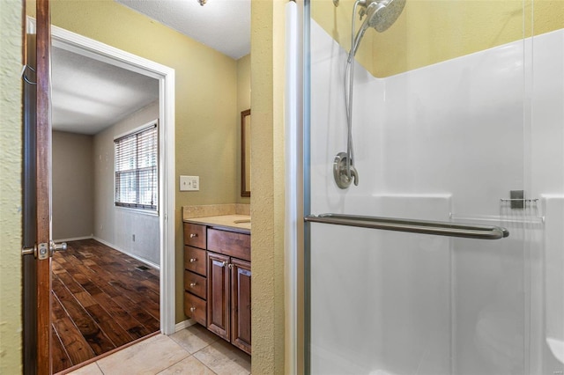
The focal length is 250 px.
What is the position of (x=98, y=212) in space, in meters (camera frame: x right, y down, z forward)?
(-3.98, 0.54, 5.52)

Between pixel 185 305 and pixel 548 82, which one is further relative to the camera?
pixel 185 305

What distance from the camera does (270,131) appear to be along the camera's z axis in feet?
3.08

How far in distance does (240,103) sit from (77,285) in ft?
9.14

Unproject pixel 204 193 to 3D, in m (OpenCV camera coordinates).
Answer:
(-0.67, 0.05, 2.20)

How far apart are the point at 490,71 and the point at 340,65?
68 cm

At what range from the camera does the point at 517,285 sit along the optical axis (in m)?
1.06

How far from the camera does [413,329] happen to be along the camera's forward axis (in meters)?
1.28

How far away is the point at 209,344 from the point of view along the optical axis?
5.90 feet

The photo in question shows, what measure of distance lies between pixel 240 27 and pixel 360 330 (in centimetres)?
222

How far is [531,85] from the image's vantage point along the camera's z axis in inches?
42.3

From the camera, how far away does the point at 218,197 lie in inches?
91.0

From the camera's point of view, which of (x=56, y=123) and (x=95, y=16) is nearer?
(x=95, y=16)

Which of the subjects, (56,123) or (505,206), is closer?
(505,206)

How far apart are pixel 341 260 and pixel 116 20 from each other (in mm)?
2076

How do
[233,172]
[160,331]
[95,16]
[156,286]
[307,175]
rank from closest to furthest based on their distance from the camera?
1. [307,175]
2. [95,16]
3. [160,331]
4. [233,172]
5. [156,286]

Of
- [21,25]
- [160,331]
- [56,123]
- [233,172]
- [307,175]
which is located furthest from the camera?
[56,123]

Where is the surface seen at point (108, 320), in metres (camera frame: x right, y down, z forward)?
(-1.45, 1.12, 2.13)

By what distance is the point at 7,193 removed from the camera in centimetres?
34

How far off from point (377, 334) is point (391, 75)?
55.9 inches

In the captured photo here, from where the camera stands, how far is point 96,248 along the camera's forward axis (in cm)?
473

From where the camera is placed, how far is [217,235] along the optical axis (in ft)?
5.77

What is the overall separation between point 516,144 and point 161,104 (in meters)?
2.17
